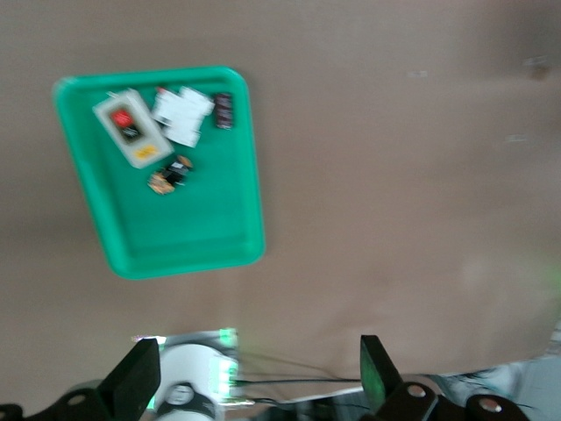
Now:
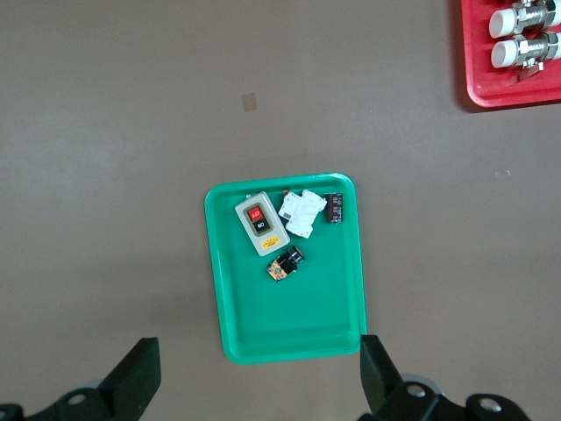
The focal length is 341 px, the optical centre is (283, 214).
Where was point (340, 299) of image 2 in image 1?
[235, 211]
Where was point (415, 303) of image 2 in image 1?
[314, 213]
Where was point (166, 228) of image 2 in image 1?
[12, 133]
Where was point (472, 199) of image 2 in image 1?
[380, 103]
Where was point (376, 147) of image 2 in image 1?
[274, 34]
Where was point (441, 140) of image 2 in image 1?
[352, 28]
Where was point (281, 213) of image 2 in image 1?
[157, 117]
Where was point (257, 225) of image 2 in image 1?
[125, 133]
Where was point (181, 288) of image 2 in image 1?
[49, 205]
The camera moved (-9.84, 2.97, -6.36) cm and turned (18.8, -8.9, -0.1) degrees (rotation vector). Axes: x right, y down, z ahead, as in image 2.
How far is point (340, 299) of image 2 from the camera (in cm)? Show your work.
Match in image 1: (235, 211)
Lens distortion: small
Without the rotation = (235, 211) rotated by (-18.8, 8.9, 0.1) degrees = (288, 326)
Disparity in x = 288 - 340 = -52 px
Pixels from centre = 288 - 283 = 5 px
Depth = (focal length * move right - pixels from centre * move ahead) / disparity = (341 * (-9.84) - 5 * (-6.36)) / (-52) = (-3355.44 - (-31.8)) / (-52) = -3323.64 / (-52) = 63.9 cm
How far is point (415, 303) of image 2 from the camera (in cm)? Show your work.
Match in image 1: (314, 213)
Lens distortion: small
Without the rotation = (314, 213) rotated by (-18.8, 8.9, 0.1) degrees = (372, 331)
Disparity in x = 372 - 415 = -43 px
Pixels from centre = 372 - 283 = 89 px
Depth = (focal length * move right - pixels from centre * move ahead) / disparity = (341 * (-9.84) - 89 * (-6.36)) / (-43) = (-3355.44 - (-566.04)) / (-43) = -2789.4 / (-43) = 64.9 cm
